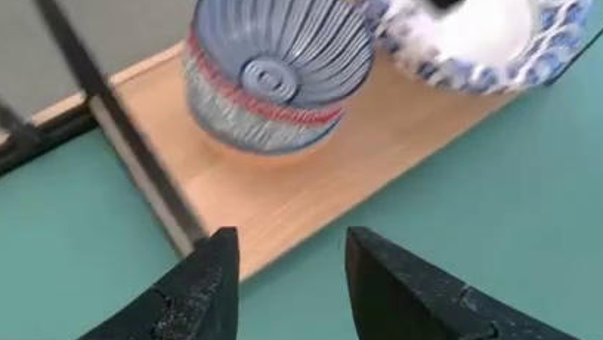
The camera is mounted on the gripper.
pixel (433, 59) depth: 37.3 centimetres
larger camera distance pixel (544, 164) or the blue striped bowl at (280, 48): Pixel (544, 164)
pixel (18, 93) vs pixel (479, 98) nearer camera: Pixel (479, 98)
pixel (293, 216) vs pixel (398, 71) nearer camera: Pixel (293, 216)
